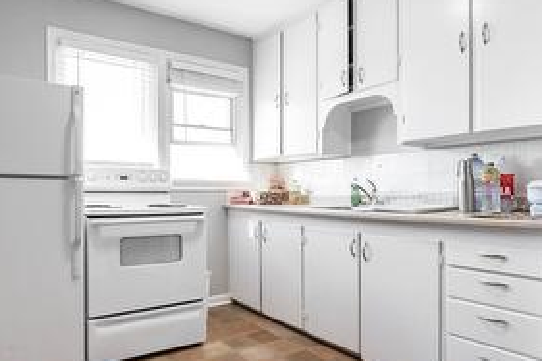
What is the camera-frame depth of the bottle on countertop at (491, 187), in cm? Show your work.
Edge pixels: (491, 161), (491, 213)
Physical size parallel to the image plane ~ 27.3 cm
Apparent size = 213 - 161 = 52 px
Focal length ~ 400 px
Distance from the camera = focal length * physical size / apparent size = 400 * 27.3 / 52 = 210.0 cm
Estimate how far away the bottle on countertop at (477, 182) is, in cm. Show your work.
Edge pixels: (476, 152), (482, 211)
Physical size parallel to the image plane ~ 31.9 cm
Apparent size = sqrt((482 - 476)**2 + (211 - 152)**2) = 59 px
Distance from the camera = focal length * physical size / apparent size = 400 * 31.9 / 59 = 216.3 cm
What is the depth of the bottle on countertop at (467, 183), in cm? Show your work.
Edge pixels: (466, 158), (466, 213)
Physical size parallel to the image plane ~ 29.3 cm
Apparent size = 213 - 158 = 55 px
Distance from the camera = focal length * physical size / apparent size = 400 * 29.3 / 55 = 213.1 cm
